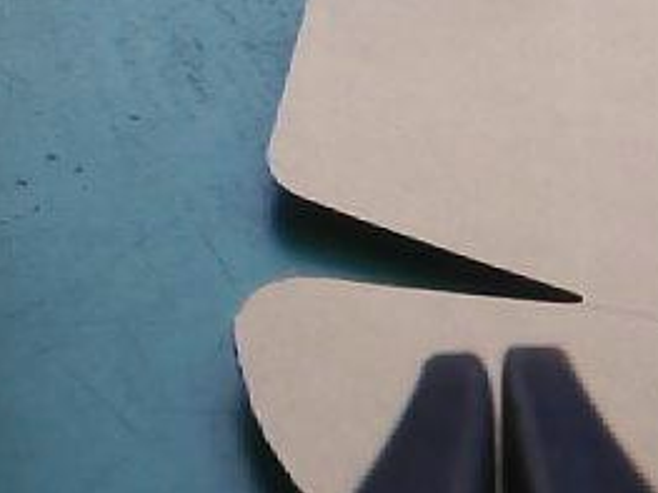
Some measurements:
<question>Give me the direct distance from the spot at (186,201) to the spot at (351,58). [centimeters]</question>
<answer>9.0</answer>
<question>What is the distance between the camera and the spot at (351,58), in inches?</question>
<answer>17.4</answer>
